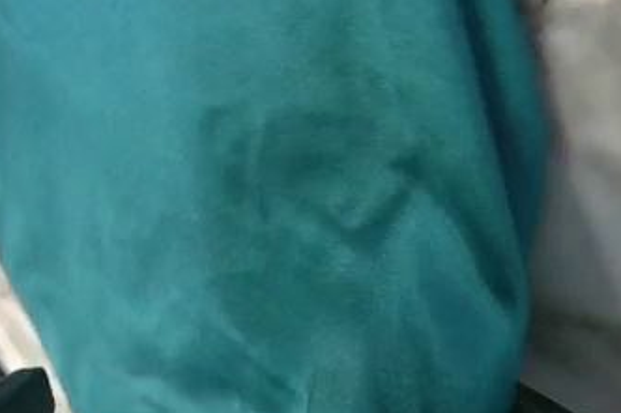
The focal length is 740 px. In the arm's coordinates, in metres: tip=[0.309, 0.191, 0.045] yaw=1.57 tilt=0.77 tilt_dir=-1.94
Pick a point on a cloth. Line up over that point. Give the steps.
Cloth: at (219, 73)
Going straight down, the gripper lands at: (304, 349)
Error right in the picture ≈ -0.026 m
Error up in the picture ≈ 0.053 m
Picture right, in the arm's axes = (cos(yaw), sin(yaw)) = (cos(1.57), sin(1.57)) = (0.001, 1.000)
Picture up, in the arm's axes = (-sin(yaw), cos(yaw)) = (-1.000, 0.001)
Move = error right · picture right + error up · picture up = -0.026 · (0.001, 1.000) + 0.053 · (-1.000, 0.001) = (-0.053, -0.026) m
New position = tip + move = (0.309, 0.191) + (-0.053, -0.026) = (0.256, 0.165) m
Length of the move = √((-0.053)² + (-0.026)²) = 0.059 m
Lined up before moving (within 0.02 m)? 0.059 ≥ 0.02, so no
